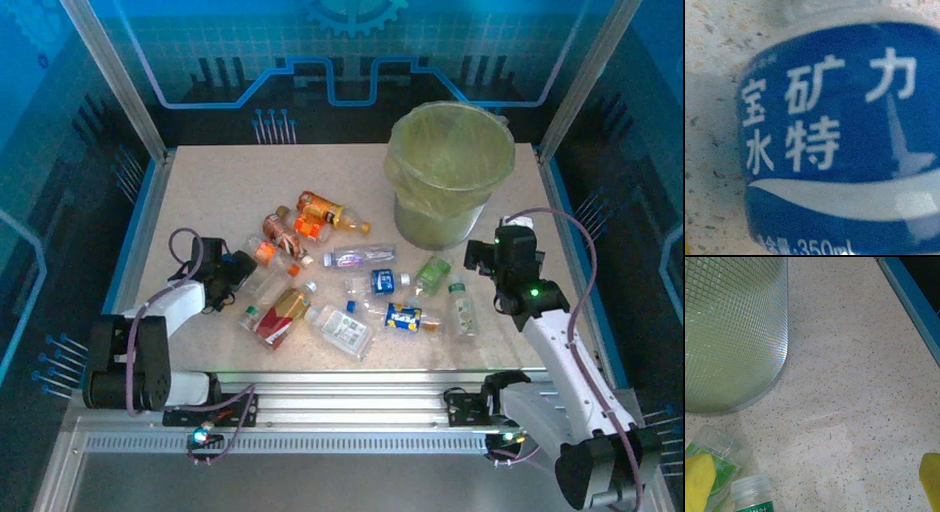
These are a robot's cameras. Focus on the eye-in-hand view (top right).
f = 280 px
Estimate the sideways and vertical offset of the blue-labelled bottle at column 864, row 140 from the gripper's line of sight. [cm] Reply in plain English. To face the blue-labelled bottle at column 864, row 140 head-on, the hand should translate 0.8 centimeters right and 5.0 centimeters up.
